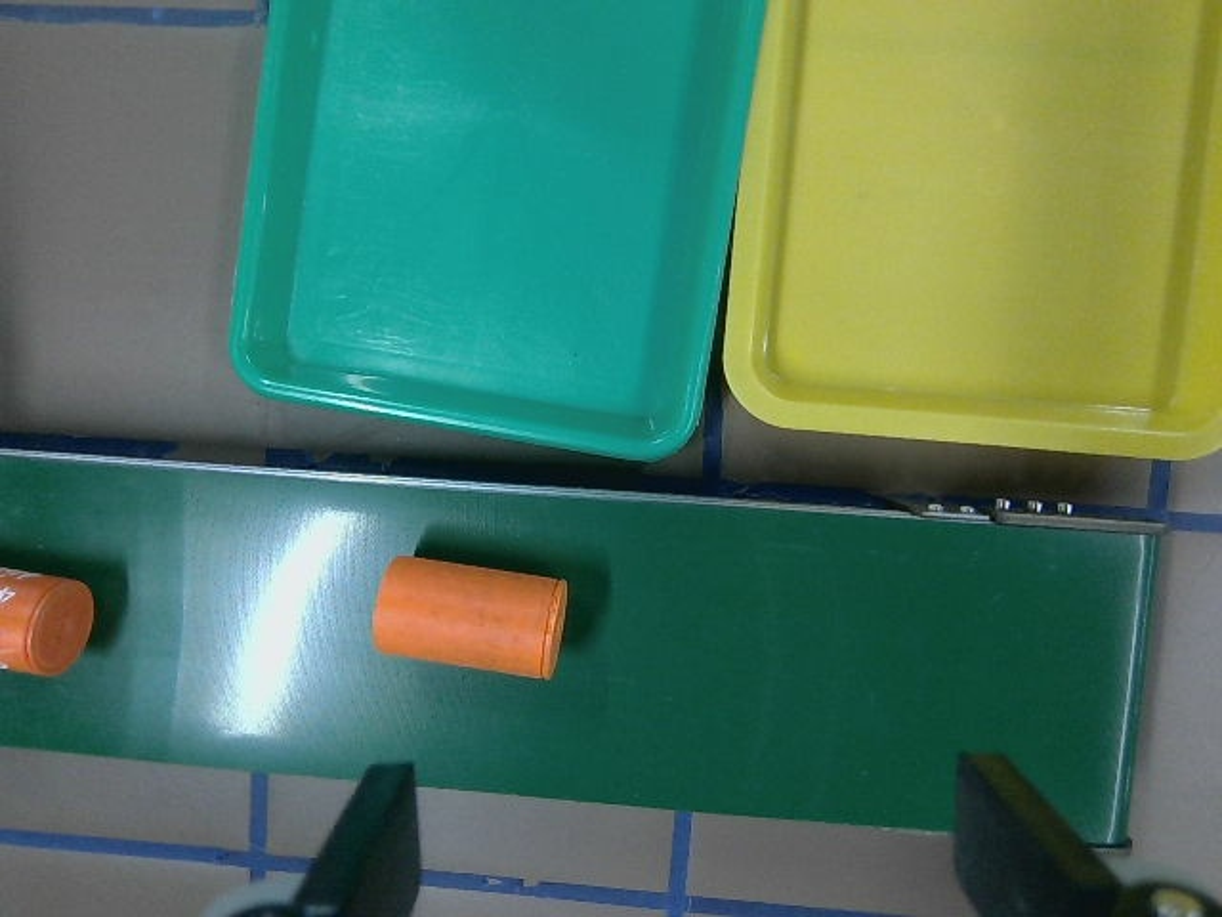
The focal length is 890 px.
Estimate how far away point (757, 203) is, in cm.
44.4
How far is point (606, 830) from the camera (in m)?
0.504
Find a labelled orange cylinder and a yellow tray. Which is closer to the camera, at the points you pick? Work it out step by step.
Labelled orange cylinder: at (440, 612), depth ≈ 40.6 cm
Yellow tray: at (978, 234), depth ≈ 46.1 cm
Depths: 40.6 < 46.1
Answer: labelled orange cylinder
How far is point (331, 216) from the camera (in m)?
0.480
